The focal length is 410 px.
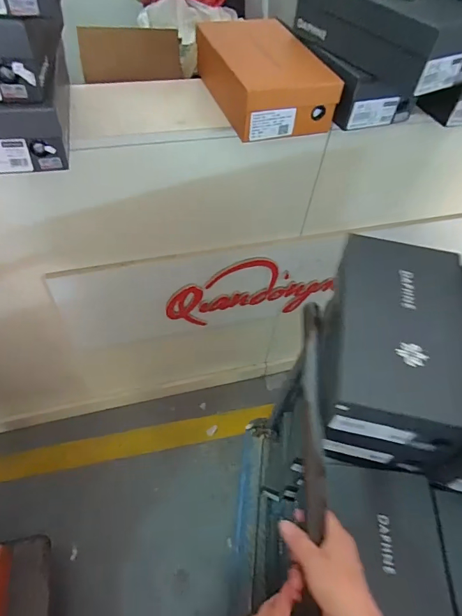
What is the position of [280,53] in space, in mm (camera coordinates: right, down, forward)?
(86, -441, 702)

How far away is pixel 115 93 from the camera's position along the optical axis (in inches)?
32.78

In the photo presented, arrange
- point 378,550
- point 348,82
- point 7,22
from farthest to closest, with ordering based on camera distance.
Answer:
point 348,82 > point 378,550 > point 7,22

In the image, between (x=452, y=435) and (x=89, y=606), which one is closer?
(x=452, y=435)

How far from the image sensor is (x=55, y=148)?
59.0 cm

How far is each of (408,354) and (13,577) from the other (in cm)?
102.1

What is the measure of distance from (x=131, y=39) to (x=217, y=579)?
4.407 ft

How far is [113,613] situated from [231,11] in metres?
2.051

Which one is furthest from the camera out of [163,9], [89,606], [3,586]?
[163,9]

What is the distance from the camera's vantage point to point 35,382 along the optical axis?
4.077ft

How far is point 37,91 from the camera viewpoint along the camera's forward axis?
1.771 feet

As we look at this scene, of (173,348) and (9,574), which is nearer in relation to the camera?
(9,574)

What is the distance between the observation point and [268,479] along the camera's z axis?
43.69 inches

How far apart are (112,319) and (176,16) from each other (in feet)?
4.017

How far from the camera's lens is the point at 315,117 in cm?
69.8

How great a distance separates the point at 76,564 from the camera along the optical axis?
1.114 m

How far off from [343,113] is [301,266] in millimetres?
439

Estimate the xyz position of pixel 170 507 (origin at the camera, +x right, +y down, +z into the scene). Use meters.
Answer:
(-0.184, 0.609, 1.239)

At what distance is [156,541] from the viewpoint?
1.185 m

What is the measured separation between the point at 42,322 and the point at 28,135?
602mm

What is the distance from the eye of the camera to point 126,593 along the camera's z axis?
1.107m

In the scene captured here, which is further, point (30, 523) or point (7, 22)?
point (30, 523)

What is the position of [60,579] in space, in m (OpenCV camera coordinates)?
(-0.456, 0.728, 1.088)
